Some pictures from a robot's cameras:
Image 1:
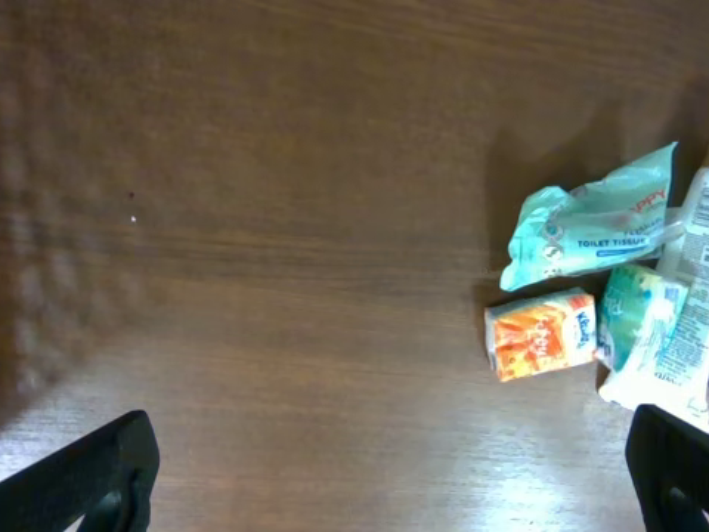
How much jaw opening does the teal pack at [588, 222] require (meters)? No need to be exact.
Around 0.06 m
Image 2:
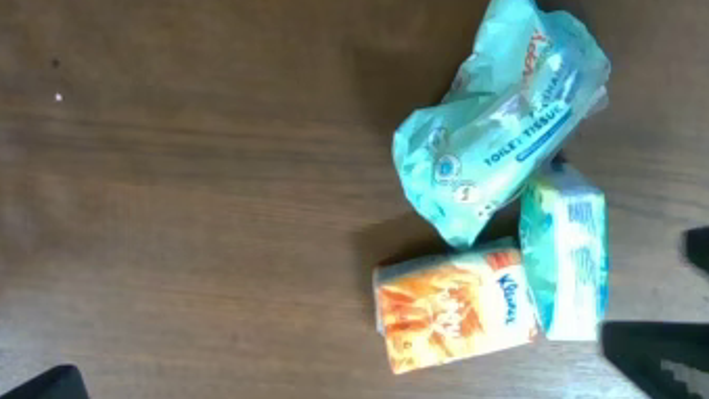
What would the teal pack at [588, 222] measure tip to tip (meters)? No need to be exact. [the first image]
Around 0.11 m
